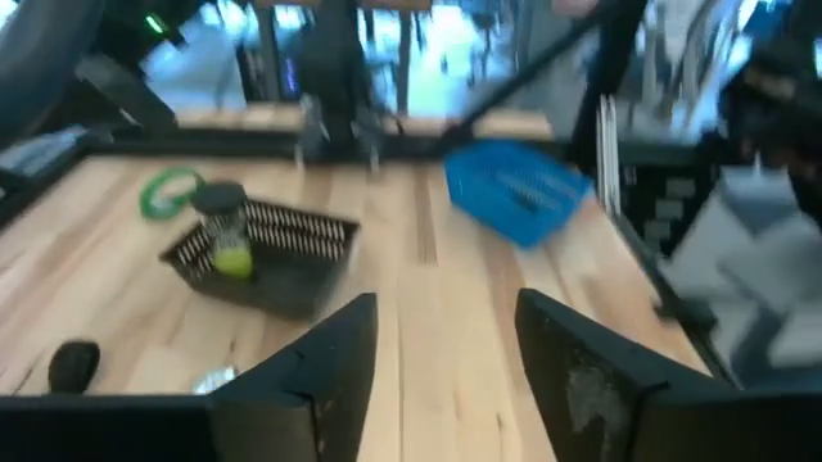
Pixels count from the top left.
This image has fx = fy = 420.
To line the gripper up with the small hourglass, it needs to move 180 millimeters to the left.
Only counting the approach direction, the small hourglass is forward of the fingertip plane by 252 millimeters.
